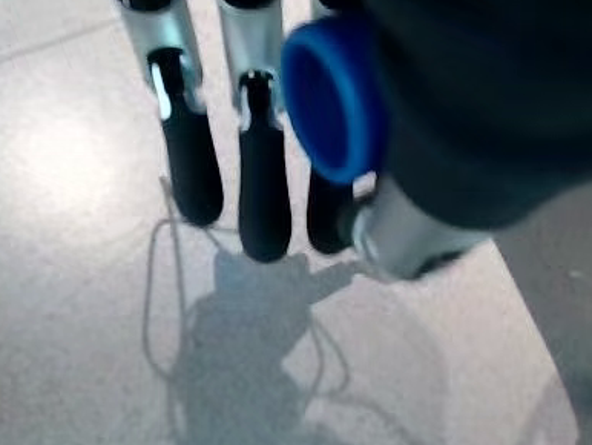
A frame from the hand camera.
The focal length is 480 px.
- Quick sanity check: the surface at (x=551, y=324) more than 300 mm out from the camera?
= Yep.
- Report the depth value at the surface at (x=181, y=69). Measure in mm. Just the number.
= 124
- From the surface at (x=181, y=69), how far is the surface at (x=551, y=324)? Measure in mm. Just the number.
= 470
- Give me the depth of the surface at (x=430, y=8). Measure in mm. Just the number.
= 68
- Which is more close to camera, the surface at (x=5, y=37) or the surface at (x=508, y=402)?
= surface at (x=5, y=37)
